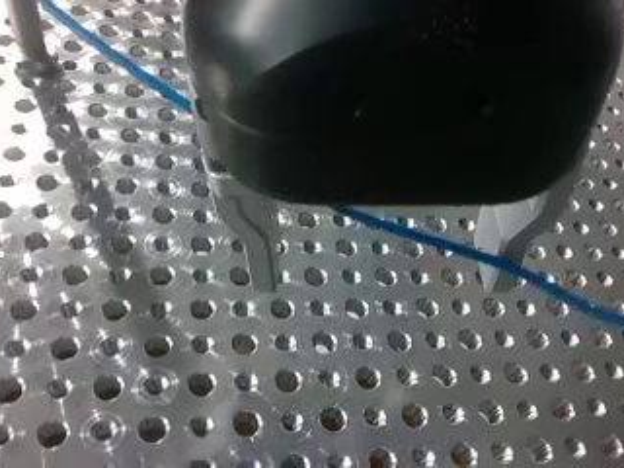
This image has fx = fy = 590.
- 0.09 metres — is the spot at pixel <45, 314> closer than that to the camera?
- no
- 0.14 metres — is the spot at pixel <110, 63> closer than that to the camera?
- no
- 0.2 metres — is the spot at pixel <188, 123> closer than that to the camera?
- no
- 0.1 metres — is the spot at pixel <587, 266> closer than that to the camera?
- no
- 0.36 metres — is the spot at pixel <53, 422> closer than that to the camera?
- yes
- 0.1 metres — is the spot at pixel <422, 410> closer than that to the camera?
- no
